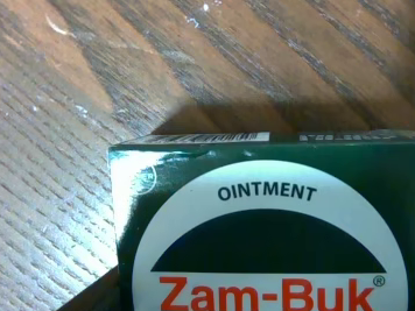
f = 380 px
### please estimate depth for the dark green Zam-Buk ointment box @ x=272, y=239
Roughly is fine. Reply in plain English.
The range from the camera to the dark green Zam-Buk ointment box @ x=272, y=239 is 7 cm.

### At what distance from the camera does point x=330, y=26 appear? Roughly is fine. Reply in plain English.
In this image, the depth of point x=330, y=26 is roughly 9 cm.

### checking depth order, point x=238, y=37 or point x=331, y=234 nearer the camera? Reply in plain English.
In the depth comparison of point x=238, y=37 and point x=331, y=234, the closer one is point x=331, y=234.

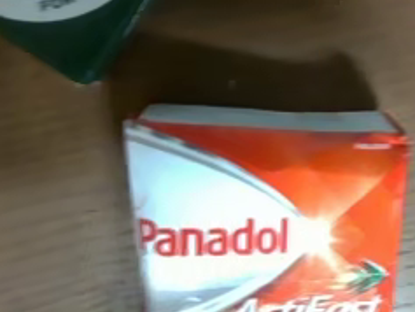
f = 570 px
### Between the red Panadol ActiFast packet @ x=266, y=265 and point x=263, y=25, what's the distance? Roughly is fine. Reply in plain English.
The distance of the red Panadol ActiFast packet @ x=266, y=265 from point x=263, y=25 is about 7 cm.

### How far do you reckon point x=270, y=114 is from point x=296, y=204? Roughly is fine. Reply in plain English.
A string stretched from point x=270, y=114 to point x=296, y=204 would measure 3 cm.

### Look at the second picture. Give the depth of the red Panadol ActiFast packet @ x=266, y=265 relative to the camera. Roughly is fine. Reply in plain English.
The image puts the red Panadol ActiFast packet @ x=266, y=265 at a depth of 14 cm.

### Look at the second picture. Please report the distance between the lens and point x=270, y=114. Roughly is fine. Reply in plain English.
The estimated depth of point x=270, y=114 from the camera is 16 cm.

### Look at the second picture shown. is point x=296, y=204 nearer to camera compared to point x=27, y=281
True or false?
true

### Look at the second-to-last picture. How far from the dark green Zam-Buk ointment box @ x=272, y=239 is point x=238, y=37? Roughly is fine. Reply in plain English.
The distance from point x=238, y=37 to the dark green Zam-Buk ointment box @ x=272, y=239 is 5 cm.

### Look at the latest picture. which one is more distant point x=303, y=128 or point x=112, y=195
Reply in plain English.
Between point x=303, y=128 and point x=112, y=195, the greater distance from the camera belongs to point x=112, y=195.

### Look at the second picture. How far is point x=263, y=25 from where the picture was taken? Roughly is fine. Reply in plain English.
The camera sees point x=263, y=25 at a depth of 16 cm.

